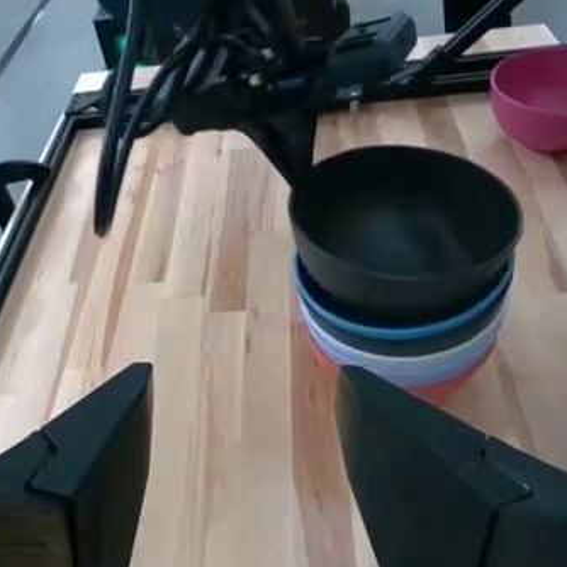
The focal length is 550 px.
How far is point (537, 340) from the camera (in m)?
0.488
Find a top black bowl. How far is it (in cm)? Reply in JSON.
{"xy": [406, 214], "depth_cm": 41.4}
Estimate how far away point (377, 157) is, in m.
0.414
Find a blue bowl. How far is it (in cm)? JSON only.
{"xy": [311, 292], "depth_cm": 39.3}
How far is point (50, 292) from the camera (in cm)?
62.6
